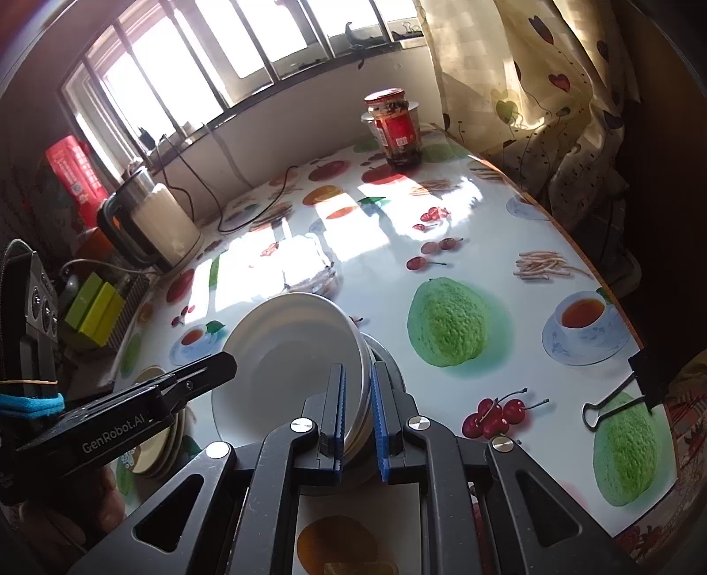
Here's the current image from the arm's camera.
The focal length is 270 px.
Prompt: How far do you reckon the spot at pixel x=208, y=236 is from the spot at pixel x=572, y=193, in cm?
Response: Approx. 78.1 cm.

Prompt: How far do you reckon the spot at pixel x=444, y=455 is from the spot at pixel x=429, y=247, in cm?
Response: Approx. 25.0 cm.

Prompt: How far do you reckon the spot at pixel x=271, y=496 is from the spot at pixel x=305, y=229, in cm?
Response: Approx. 38.6 cm.

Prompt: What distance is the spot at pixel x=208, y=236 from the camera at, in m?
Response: Approx. 0.554 m.

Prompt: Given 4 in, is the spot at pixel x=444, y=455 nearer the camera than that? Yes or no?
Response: Yes.

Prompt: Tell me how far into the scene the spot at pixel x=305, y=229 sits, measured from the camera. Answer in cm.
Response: Approx. 39.9 cm.

